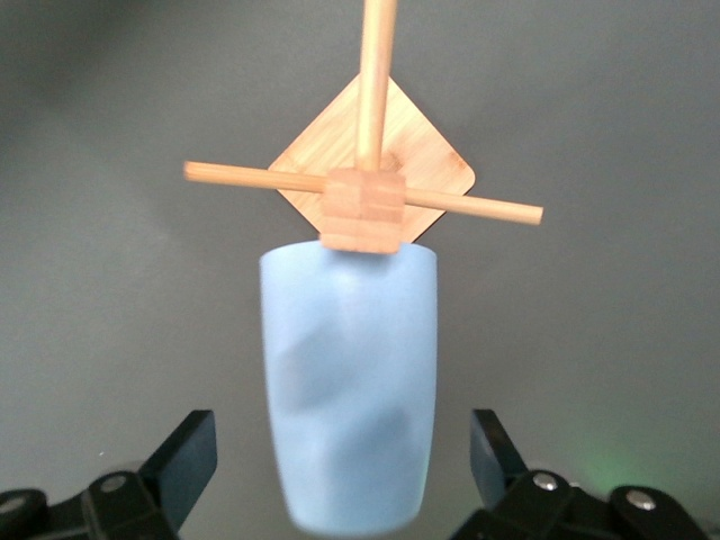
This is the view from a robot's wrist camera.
Point x=514, y=251 or the wooden rack at x=366, y=191: which one is nearer the camera?
(A) the wooden rack at x=366, y=191
(B) point x=514, y=251
(A)
Point x=507, y=332 or the cup at x=350, y=384: which one is nearer the camera?
(A) point x=507, y=332
(B) the cup at x=350, y=384
(B)
Length of the straight line joining the cup at x=350, y=384 and the wooden rack at x=366, y=191?
(A) 14.3 centimeters
(B) 6.6 centimeters
(C) 1.4 centimeters
(D) 3.0 centimeters
(B)
Guess how far point x=615, y=117 is from the lens.
(A) 29.3 centimeters
(B) 44.3 centimeters
(C) 66.9 centimeters
(B)
